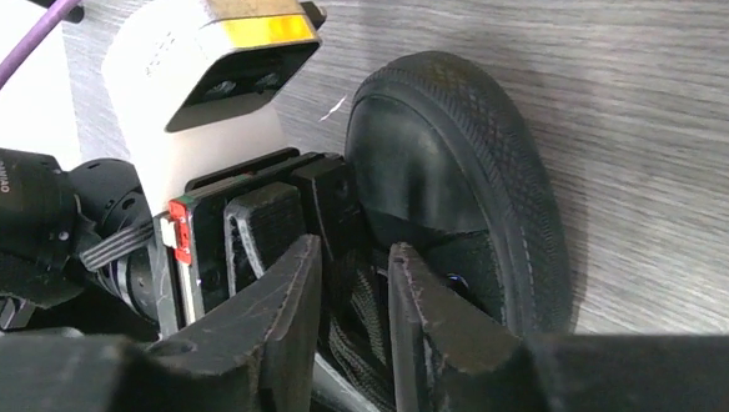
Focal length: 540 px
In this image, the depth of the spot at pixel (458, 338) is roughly 0.078m.
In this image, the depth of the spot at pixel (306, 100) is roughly 0.274m.
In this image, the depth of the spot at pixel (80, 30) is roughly 0.497m.
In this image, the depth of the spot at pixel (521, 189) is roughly 0.164m.
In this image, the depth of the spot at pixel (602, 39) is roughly 0.161m.
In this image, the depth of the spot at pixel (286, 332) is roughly 0.090m.
